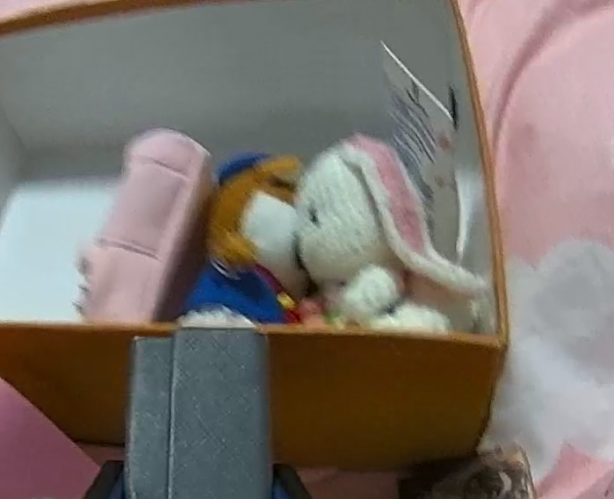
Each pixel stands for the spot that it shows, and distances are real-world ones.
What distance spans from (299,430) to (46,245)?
224mm

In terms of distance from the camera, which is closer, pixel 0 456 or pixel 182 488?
pixel 182 488

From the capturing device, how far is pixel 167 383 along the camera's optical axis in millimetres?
135

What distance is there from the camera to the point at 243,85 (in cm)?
38.5

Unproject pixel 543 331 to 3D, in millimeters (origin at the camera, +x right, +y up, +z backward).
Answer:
(108, -34, -283)

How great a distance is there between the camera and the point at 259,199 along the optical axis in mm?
290

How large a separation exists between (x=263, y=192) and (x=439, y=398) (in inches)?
4.93

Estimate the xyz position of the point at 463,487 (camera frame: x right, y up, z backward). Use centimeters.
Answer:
(6.6, -9.4, -25.1)

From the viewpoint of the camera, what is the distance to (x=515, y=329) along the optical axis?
28.8 centimetres

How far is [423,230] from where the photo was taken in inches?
10.13

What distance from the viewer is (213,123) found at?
0.412m

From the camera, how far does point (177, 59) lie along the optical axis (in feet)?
1.222

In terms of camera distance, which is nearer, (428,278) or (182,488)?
(182,488)

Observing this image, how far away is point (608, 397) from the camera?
26.7 centimetres

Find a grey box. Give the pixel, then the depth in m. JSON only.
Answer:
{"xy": [197, 479], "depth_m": 0.122}

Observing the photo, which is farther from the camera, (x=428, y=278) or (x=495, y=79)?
(x=495, y=79)

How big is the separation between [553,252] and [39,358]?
0.736 feet
